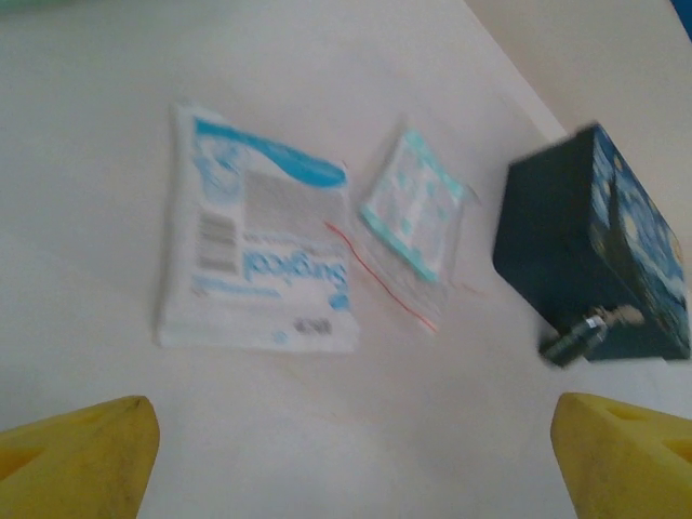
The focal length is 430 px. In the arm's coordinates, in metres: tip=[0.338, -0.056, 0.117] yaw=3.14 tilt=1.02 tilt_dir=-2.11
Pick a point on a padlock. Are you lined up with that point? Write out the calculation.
Padlock: pixel (584, 335)
Spot straight below the gripper: (193, 415)
Offset right in the picture ~ 0.280 m
Offset up in the picture ~ 0.055 m
Picture right, in the arm's axes = (cos(yaw), sin(yaw)) = (cos(3.14), sin(3.14)) = (-1.000, 0.002)
Picture up, in the arm's axes = (-sin(yaw), cos(yaw)) = (-0.002, -1.000)
Move = offset right * picture right + offset up * picture up = 0.280 * (-1.000, 0.002) + 0.055 * (-0.002, -1.000) = (-0.280, -0.054) m
Target = tip + move = (0.338, -0.056) + (-0.280, -0.054) = (0.058, -0.110) m
Length of the move = sqrt((-0.280)**2 + (-0.054)**2) = 0.285 m
Lined up (within 0.02 m)? 0.285 >= 0.02, so no
